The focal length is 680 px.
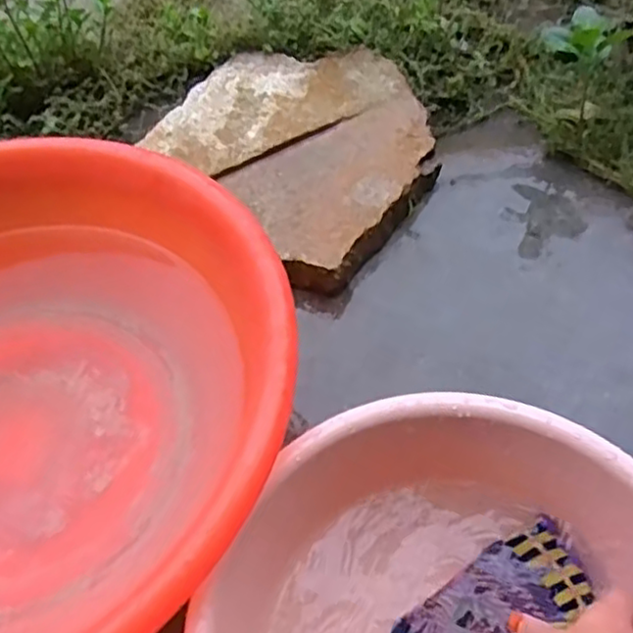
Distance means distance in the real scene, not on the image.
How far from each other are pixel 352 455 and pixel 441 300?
0.29 m

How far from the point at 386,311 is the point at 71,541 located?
0.39 metres

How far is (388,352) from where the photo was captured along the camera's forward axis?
28.29 inches

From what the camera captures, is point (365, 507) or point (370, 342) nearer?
point (365, 507)

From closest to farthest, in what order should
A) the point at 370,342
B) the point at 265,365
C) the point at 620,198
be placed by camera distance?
1. the point at 265,365
2. the point at 370,342
3. the point at 620,198

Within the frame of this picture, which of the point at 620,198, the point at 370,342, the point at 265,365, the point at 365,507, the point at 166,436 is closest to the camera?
the point at 265,365

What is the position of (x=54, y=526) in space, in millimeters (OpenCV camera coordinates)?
(-225, 180, 585)

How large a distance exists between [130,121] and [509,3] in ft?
2.13

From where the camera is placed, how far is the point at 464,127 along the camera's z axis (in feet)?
3.26

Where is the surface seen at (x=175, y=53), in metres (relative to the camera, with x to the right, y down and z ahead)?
(-0.217, -0.407, 1.049)

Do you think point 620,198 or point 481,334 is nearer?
point 481,334

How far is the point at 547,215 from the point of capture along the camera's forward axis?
2.795 ft

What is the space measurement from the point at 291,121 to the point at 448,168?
0.22 metres

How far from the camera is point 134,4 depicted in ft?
3.78

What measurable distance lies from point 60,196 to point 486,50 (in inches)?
26.61

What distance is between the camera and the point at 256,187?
0.82m

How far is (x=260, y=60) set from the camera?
100.9 centimetres

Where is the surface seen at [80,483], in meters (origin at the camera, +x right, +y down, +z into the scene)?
(-0.210, 0.149, 0.606)

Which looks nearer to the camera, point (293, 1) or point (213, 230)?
point (213, 230)

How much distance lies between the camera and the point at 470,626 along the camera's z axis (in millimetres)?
522

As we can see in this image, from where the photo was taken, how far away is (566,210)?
85.4 centimetres

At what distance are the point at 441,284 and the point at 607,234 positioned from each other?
221 mm

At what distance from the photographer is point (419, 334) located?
2.411 ft
